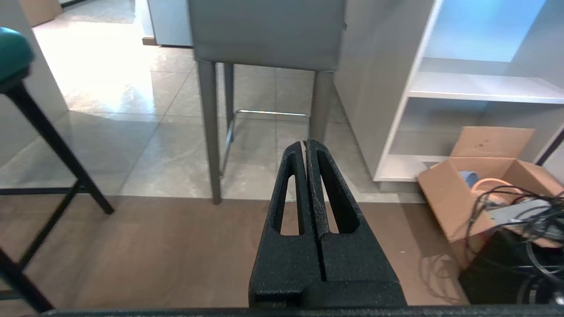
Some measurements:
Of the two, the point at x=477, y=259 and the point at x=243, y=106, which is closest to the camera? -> point at x=477, y=259
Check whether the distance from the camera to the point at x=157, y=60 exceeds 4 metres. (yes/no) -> No.
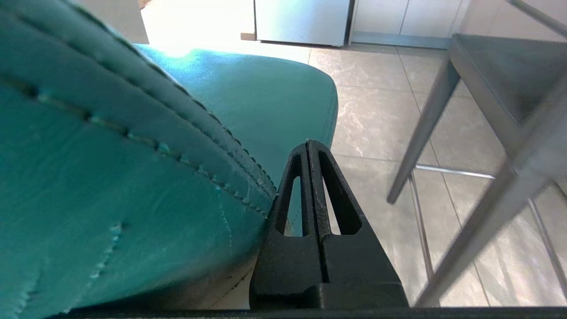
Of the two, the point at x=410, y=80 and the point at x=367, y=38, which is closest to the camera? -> point at x=410, y=80
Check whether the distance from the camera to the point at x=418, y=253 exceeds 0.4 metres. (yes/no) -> Yes.
